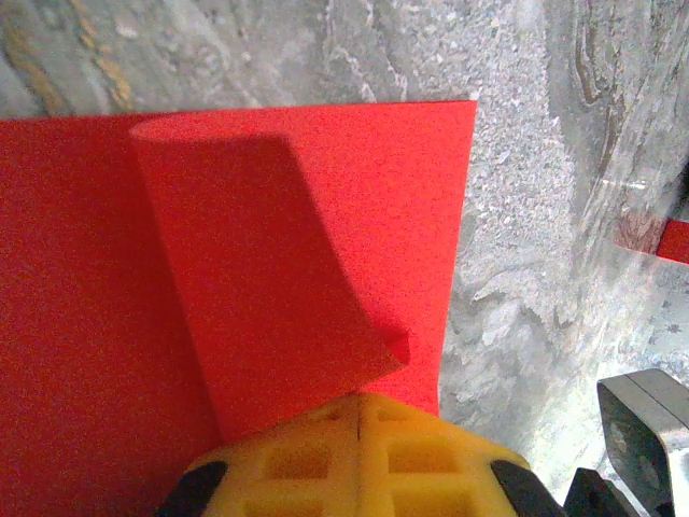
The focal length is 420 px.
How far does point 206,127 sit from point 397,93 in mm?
37

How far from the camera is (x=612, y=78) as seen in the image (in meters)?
0.144

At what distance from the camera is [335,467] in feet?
0.203

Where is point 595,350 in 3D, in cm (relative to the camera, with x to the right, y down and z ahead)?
(16.3, 6.1, 27.7)

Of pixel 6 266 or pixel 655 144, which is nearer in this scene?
pixel 6 266

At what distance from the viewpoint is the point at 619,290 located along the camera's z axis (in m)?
0.269

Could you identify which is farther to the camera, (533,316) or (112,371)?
(533,316)

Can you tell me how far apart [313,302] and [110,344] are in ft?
0.099

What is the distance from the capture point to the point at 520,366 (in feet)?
0.563

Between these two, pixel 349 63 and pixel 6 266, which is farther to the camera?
pixel 349 63

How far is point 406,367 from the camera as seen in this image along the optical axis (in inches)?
3.99

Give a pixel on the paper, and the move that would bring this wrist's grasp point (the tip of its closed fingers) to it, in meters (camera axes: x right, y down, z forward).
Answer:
(249, 269), offset (-0.016, -0.033, -0.032)

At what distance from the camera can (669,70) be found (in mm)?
191

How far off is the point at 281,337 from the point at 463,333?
2.84 inches

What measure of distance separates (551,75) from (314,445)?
0.109m

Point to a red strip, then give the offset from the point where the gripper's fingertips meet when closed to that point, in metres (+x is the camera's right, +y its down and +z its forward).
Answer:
(664, 242), offset (0.241, -0.048, 0.229)

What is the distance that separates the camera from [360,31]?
0.064m

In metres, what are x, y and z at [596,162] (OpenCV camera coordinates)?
(0.095, -0.037, 0.160)

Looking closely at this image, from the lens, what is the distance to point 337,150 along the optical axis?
66 millimetres
